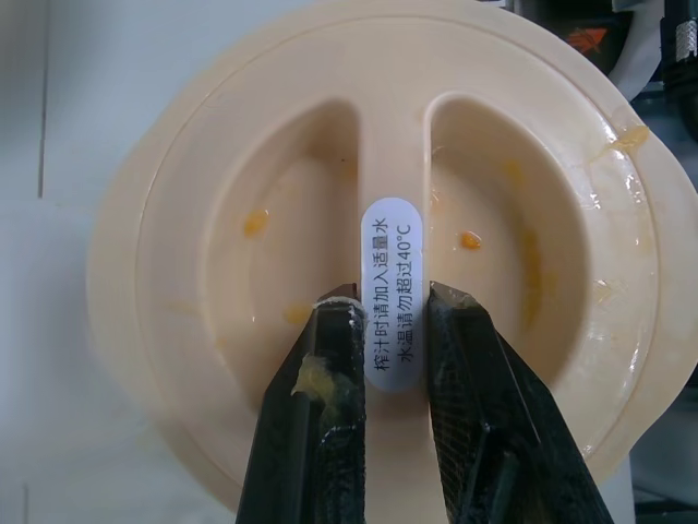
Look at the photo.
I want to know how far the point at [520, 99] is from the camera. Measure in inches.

Close to 4.1 in.

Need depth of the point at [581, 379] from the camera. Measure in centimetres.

The camera is 9.7 cm from the point at [581, 379].

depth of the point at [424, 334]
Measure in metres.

That's 0.093 m.

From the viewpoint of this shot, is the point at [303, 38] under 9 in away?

Yes

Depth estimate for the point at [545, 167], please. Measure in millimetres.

105 mm.

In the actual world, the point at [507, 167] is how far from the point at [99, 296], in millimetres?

~109 mm

